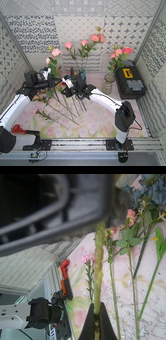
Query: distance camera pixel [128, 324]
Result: 26.4 cm
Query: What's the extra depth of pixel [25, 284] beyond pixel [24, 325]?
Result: 36.7 cm
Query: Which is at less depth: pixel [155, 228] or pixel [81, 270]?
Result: pixel [155, 228]
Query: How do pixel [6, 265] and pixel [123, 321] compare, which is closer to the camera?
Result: pixel [123, 321]
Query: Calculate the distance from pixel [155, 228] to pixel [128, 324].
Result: 30.7 cm
